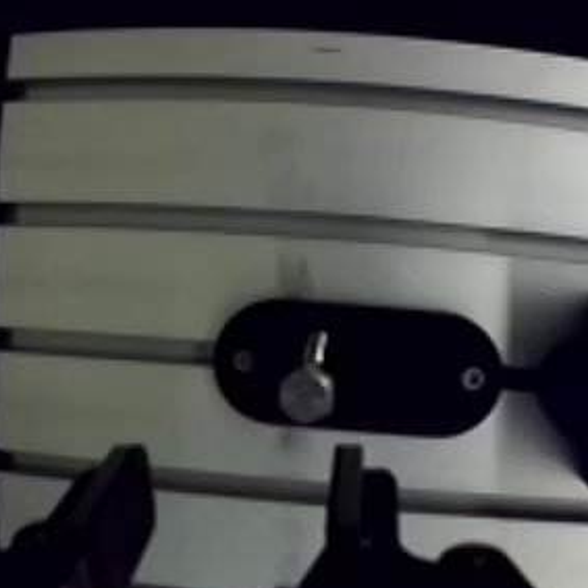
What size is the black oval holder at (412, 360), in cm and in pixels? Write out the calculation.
Real size ≈ 10.3 cm
Edge pixels: (214, 356), (502, 379)
Size in the image = √((502 − 214)² + (379 − 356)²) = 289 px
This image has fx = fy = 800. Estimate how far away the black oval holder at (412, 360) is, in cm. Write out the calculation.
Distance = focal length × real size ÷ size in the image = 800 × 10.3 ÷ 289 = 28.5 cm
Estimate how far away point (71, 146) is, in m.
0.278
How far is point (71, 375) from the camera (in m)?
0.293
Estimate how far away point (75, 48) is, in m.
0.272
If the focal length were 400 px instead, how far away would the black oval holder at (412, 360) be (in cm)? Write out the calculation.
Distance = focal length × real size ÷ size in the image = 400 × 10.3 ÷ 289 = 14.3 cm
